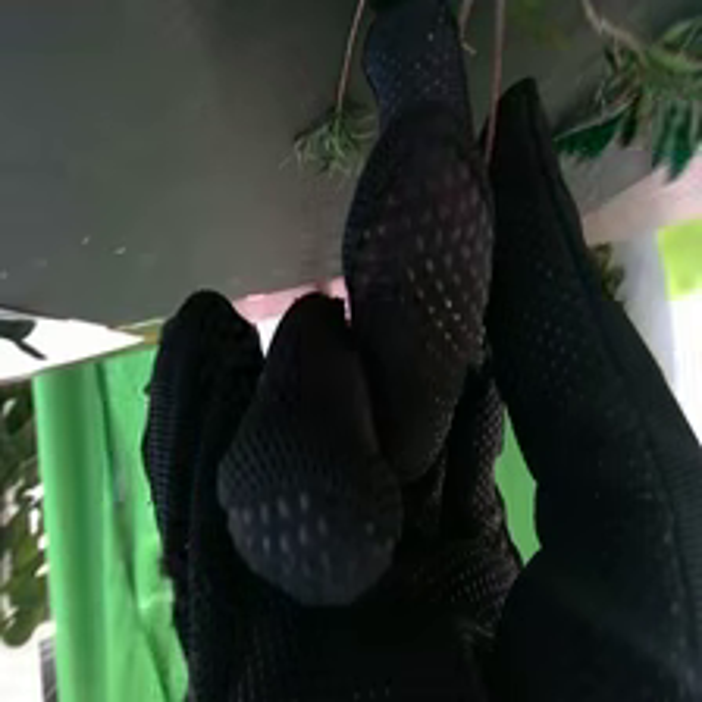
depth to the point at 158,644: 1.38 m
the point at 145,543 / the point at 83,672 distance: 0.33 m
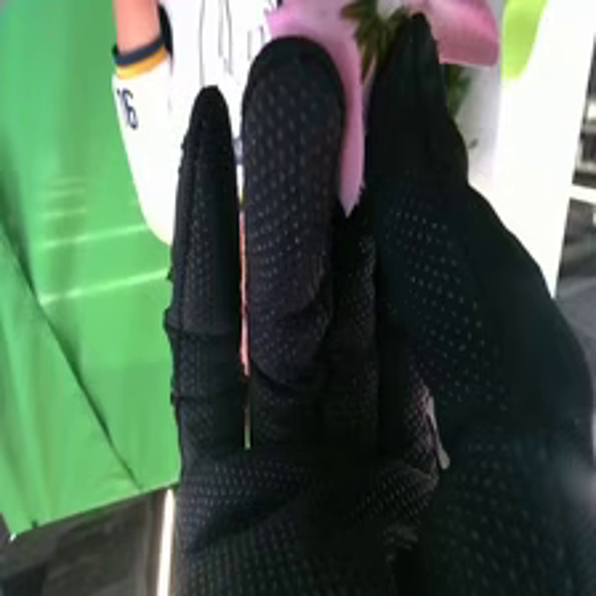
depth to the point at 9,224: 1.06 m
the point at 168,126 / the point at 27,490 distance: 1.33 m
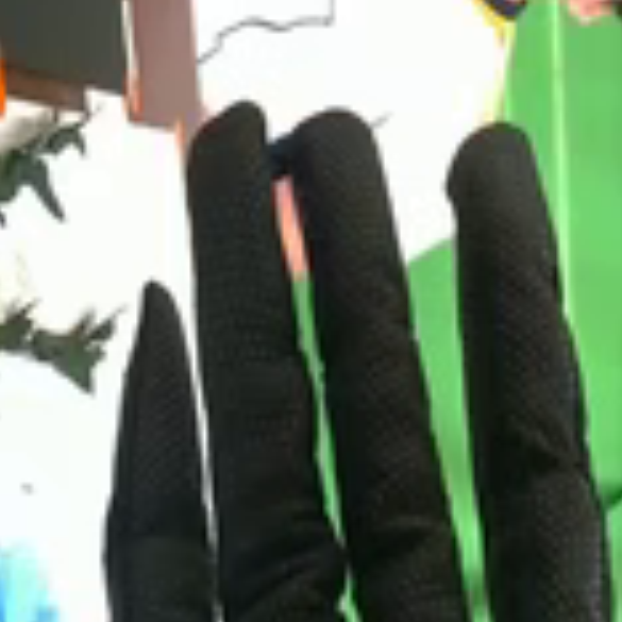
depth to the point at 13,279: 0.24 m
the point at 576,300 / the point at 13,279 distance: 1.42 m
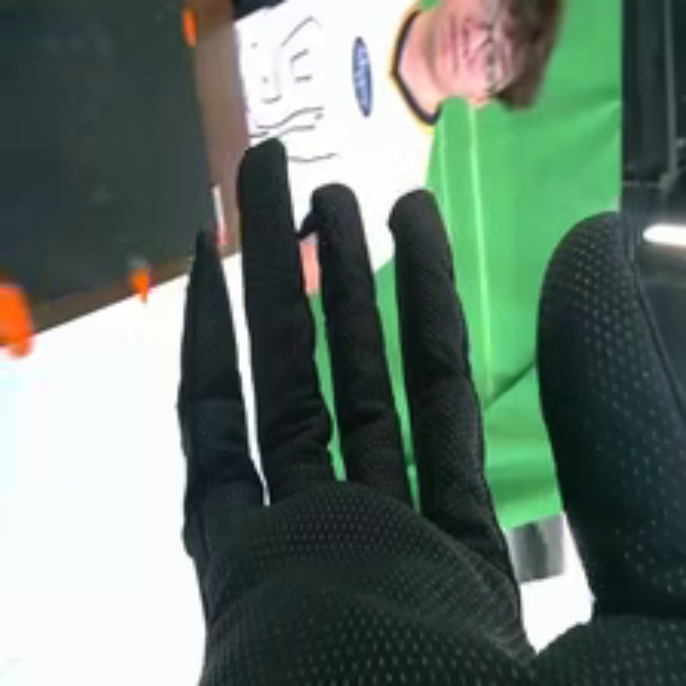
depth to the point at 173,396: 0.25 m
the dark mat @ 93,139 / the white sheet @ 93,506 distance: 0.12 m
